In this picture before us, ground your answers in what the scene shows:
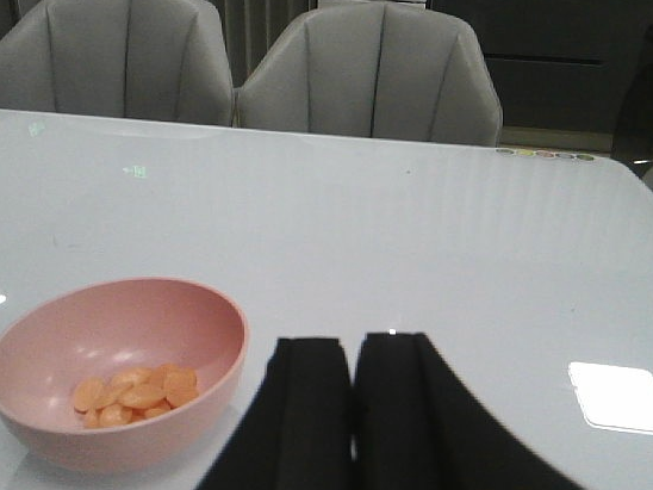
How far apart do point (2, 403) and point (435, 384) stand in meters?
0.27

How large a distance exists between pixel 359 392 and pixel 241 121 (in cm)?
101.3

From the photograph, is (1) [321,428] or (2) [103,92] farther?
(2) [103,92]

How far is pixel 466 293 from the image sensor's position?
0.49m

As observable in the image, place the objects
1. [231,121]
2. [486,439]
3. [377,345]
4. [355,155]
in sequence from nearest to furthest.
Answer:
[486,439]
[377,345]
[355,155]
[231,121]

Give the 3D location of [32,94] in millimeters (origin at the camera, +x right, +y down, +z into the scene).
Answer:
(-562, -288, 1133)

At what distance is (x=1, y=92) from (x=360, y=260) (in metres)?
0.89

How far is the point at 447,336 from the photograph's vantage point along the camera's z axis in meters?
0.44

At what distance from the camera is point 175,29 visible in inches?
44.34

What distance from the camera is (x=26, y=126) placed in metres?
0.84

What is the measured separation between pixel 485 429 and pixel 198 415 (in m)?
0.23

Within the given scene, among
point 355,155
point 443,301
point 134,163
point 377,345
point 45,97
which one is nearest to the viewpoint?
point 377,345

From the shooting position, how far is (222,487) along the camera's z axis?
7.7 cm

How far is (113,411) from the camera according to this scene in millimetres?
342

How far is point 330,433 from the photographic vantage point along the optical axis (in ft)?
0.30

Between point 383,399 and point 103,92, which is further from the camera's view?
point 103,92

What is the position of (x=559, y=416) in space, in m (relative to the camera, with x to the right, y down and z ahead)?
(0.146, 0.107, 0.373)

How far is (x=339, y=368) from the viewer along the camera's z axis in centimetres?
10.8

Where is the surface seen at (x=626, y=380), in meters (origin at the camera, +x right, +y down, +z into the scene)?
(0.205, 0.093, 0.405)

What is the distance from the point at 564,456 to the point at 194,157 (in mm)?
568

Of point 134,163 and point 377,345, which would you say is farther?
point 134,163

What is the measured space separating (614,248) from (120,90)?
981 millimetres

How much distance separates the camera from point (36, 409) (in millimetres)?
335
